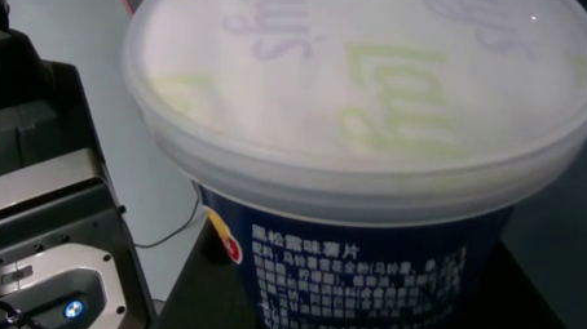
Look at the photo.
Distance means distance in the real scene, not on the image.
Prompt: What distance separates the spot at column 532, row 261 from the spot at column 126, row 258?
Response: About 13.8 in

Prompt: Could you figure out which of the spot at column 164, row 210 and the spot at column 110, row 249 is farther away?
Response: The spot at column 164, row 210

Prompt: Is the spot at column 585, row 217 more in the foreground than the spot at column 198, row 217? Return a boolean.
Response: True

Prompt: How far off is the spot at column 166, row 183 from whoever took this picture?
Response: About 51.5 in

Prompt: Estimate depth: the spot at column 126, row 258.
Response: About 16.4 in

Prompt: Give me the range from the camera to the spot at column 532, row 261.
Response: About 8.2 in

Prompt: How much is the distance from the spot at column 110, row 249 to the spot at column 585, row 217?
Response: About 15.5 in

